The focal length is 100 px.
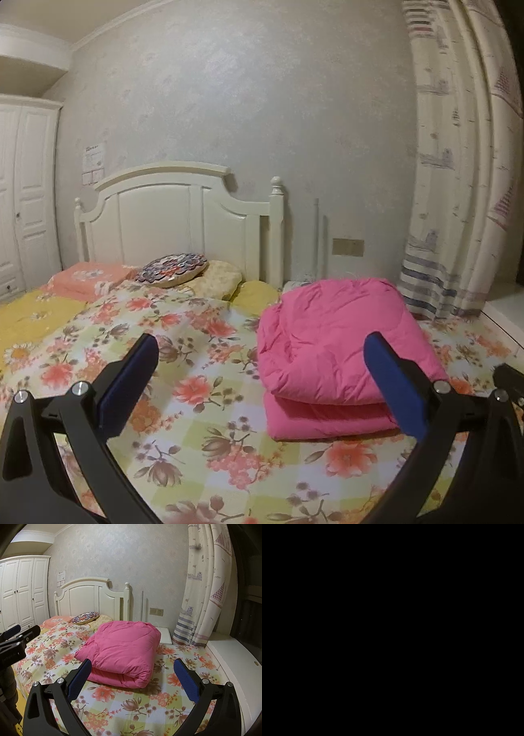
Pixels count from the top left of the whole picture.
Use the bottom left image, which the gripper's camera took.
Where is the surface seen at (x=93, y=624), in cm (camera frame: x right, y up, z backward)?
(-42.4, 8.4, -109.2)

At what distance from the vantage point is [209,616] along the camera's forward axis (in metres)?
0.518

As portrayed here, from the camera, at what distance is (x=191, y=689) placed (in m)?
0.072

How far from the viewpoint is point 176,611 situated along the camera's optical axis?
3.828 ft

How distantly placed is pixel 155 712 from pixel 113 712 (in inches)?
5.36

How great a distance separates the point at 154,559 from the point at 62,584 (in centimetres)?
177.8

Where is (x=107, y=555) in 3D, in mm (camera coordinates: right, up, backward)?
(-347, 1123, -1140)

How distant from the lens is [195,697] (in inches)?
2.37

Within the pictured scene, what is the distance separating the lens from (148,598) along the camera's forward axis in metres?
1.217

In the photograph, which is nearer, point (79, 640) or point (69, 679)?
point (69, 679)

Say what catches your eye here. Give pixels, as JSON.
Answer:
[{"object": "white ledge", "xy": [232, 658]}]

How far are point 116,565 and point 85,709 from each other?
4.950ft

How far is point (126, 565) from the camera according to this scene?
113.6 cm

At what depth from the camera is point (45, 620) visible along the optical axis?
63.18 inches

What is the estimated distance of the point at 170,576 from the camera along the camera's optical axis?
3.369 feet

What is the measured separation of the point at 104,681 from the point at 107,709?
10.4cm

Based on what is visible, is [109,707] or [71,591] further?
[71,591]

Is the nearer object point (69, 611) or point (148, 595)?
point (148, 595)
